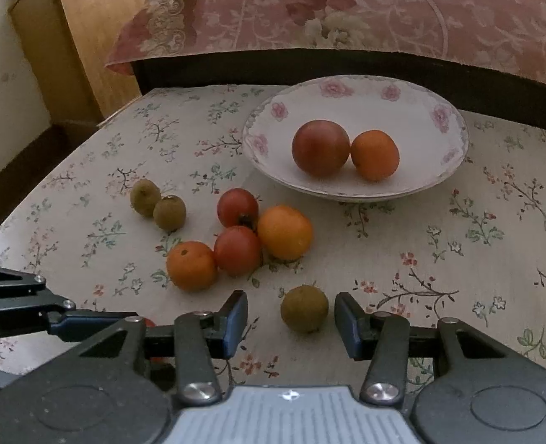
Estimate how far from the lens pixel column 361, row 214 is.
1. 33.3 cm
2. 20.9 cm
2
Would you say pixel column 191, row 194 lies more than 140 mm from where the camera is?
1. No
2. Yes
2
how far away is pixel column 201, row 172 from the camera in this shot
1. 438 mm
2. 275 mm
2
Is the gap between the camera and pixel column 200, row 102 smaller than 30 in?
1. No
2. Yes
2
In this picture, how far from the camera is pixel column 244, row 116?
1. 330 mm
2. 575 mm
1
